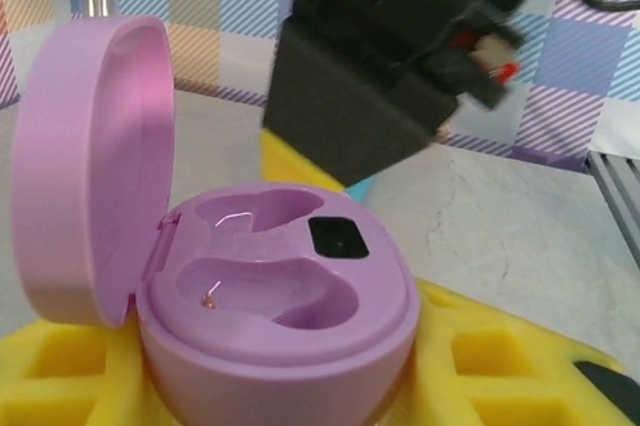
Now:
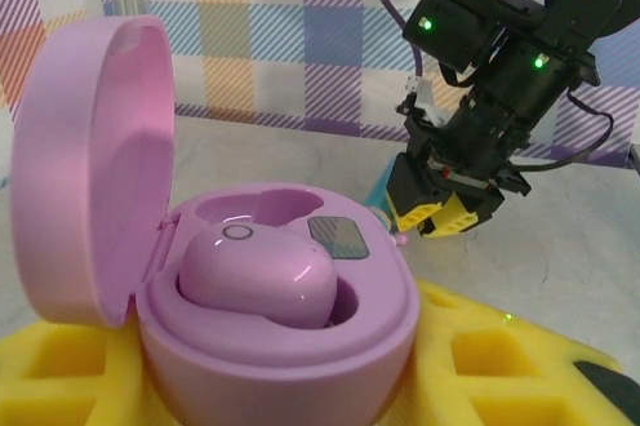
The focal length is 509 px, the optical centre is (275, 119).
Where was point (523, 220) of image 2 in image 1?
[484, 215]
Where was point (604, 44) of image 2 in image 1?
[574, 50]
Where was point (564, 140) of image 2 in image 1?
[526, 141]
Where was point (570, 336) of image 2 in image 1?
hidden
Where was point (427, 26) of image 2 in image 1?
moved
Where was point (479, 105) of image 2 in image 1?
moved
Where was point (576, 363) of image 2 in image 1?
on the gripper
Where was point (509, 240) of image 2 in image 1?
[470, 234]
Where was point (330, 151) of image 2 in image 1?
hidden
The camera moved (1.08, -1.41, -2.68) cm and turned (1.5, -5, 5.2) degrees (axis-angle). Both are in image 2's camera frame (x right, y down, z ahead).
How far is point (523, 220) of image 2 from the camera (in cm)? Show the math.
In image 1: (484, 215)
Lens distortion: small
Without the rotation = (484, 215) rotated by (-1.5, 5, -5.2) degrees = (548, 211)
Disparity in x = 548 - 523 = 25 px
Pixels from centre = 548 - 275 = 273 px
Depth = (focal length * move right - pixels from centre * move ahead) / disparity = (509 * 1.08 - 273 * (-2.68)) / 25 = (549.72 - (-731.64)) / 25 = 1281.36 / 25 = 51.3 cm
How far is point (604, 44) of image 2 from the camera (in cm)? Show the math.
In image 1: (574, 50)
Lens distortion: small
Without the rotation = (574, 50) rotated by (-1.5, 5, -5.2) degrees = (628, 30)
Disparity in x = 628 - 604 = 24 px
Pixels from centre = 628 - 275 = 353 px
Depth = (focal length * move right - pixels from centre * move ahead) / disparity = (509 * 1.08 - 353 * (-2.68)) / 24 = (549.72 - (-946.04)) / 24 = 1495.76 / 24 = 62.3 cm
